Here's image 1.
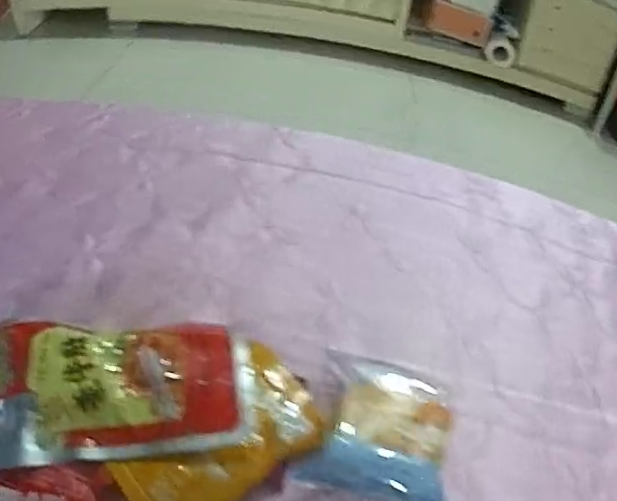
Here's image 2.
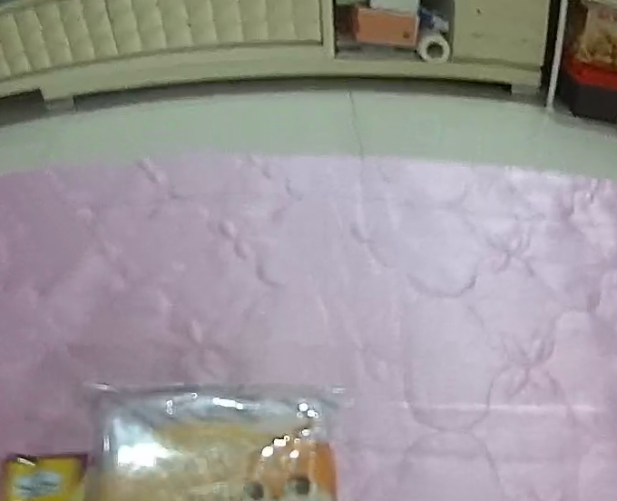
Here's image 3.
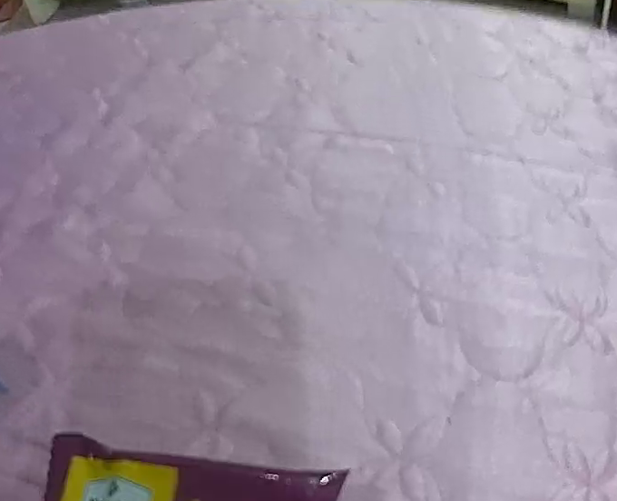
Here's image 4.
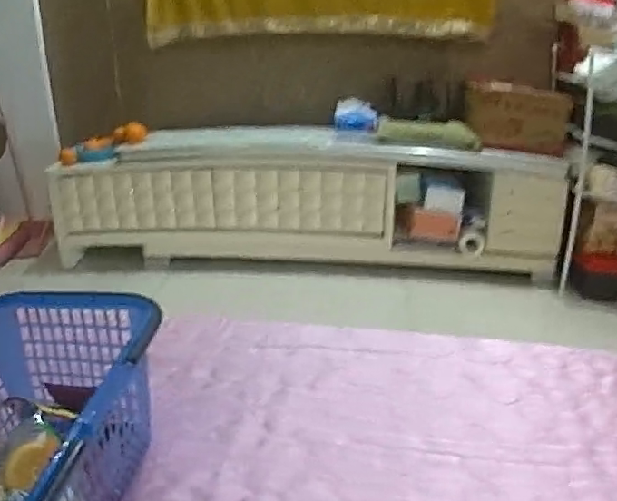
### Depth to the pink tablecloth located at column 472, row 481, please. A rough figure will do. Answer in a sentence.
In this image, the depth of the pink tablecloth located at column 472, row 481 is roughly 0.4 m.

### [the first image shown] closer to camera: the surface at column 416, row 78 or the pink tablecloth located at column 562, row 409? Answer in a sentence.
For the surface at column 416, row 78 versus the pink tablecloth located at column 562, row 409, closer to the camera is the pink tablecloth located at column 562, row 409.

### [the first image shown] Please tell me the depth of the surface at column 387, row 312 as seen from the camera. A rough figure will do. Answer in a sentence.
Seen from the camera, the surface at column 387, row 312 lies at a depth of 0.3 m.

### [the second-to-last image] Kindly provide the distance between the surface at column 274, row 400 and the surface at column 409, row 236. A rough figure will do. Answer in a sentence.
The Euclidean distance from the surface at column 274, row 400 to the surface at column 409, row 236 measures 0.1 m.

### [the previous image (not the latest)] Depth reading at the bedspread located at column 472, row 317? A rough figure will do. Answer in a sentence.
Seen from the camera, the bedspread located at column 472, row 317 lies at a depth of 0.2 m.

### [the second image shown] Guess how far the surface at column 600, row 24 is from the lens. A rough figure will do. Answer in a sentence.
The surface at column 600, row 24 is at a depth of 1.2 m.

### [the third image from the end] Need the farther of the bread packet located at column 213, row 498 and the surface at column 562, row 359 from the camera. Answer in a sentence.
Checking the bread packet located at column 213, row 498 against the surface at column 562, row 359, the farther from the camera turns out to be the surface at column 562, row 359.

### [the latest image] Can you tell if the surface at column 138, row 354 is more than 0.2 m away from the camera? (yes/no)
yes

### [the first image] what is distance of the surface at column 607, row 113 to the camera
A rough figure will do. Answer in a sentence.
From the lens, the surface at column 607, row 113 is about 1.4 m away.

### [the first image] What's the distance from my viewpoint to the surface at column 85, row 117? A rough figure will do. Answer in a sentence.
Measured from the camera, the surface at column 85, row 117 is 0.4 m away.

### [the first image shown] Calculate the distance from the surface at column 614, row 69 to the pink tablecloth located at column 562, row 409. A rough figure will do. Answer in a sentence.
The surface at column 614, row 69 and the pink tablecloth located at column 562, row 409 sit about 1.4 m from each other.

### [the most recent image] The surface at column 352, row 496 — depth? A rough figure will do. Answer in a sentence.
From the look of it, the surface at column 352, row 496 is 0.4 m from the camera.

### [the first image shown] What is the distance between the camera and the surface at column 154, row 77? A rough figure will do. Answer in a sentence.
The camera sees the surface at column 154, row 77 at a depth of 1.3 m.

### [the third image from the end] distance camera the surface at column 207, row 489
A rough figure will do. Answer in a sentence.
The surface at column 207, row 489 appears at a camera distance of 0.1 m.

